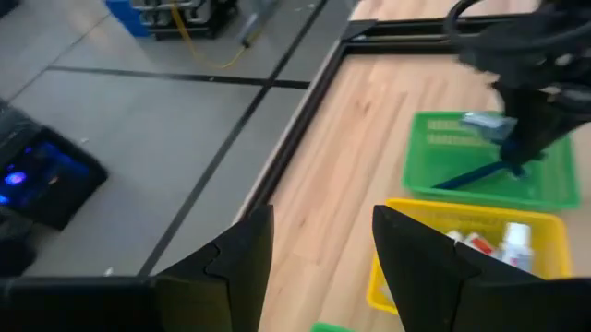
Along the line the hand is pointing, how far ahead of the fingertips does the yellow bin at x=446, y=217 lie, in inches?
7.0 inches
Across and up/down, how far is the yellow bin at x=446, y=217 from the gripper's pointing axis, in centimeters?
Right: 14.3 centimeters, down: 9.7 centimeters
